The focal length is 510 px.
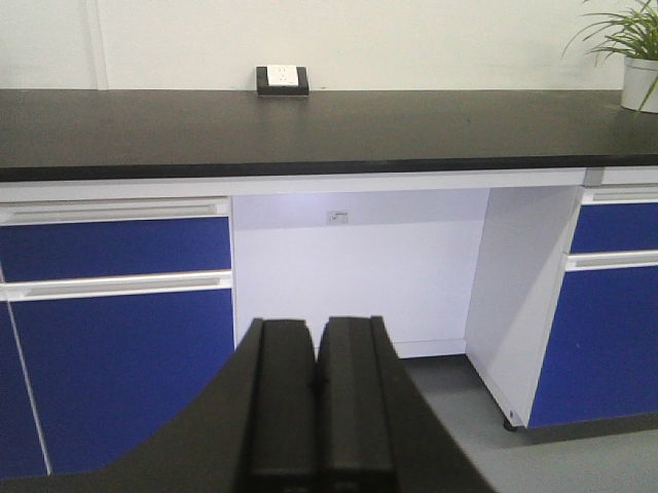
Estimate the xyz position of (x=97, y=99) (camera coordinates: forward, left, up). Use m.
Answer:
(1.311, 0.560, 0.320)

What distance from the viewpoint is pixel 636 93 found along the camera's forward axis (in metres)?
1.324

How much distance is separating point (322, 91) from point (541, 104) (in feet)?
2.014

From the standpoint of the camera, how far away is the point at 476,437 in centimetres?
132.1

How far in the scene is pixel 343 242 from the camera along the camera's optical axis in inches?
54.21

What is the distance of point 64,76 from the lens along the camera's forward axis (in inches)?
55.49

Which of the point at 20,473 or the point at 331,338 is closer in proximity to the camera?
the point at 331,338

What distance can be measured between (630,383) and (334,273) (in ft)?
2.528

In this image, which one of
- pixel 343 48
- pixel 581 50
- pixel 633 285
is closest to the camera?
pixel 633 285

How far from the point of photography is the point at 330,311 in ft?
4.745

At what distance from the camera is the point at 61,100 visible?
1.286 m

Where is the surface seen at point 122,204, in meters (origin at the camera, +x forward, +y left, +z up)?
(0.886, 0.335, 0.033)

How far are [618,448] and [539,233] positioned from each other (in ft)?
2.032

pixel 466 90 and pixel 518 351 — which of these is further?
pixel 466 90

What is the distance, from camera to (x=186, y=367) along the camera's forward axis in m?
1.030

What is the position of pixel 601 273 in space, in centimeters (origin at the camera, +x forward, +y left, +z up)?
(108.6, -60.7, -10.6)

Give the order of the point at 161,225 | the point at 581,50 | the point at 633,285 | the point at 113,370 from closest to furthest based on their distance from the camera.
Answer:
the point at 161,225 → the point at 113,370 → the point at 633,285 → the point at 581,50

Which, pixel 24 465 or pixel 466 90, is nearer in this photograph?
pixel 24 465

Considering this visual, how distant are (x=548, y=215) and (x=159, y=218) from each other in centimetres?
80.9

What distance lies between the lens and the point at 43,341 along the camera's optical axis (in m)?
0.964

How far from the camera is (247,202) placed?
4.210 ft

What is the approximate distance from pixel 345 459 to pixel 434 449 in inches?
0.51

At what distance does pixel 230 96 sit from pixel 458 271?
816mm
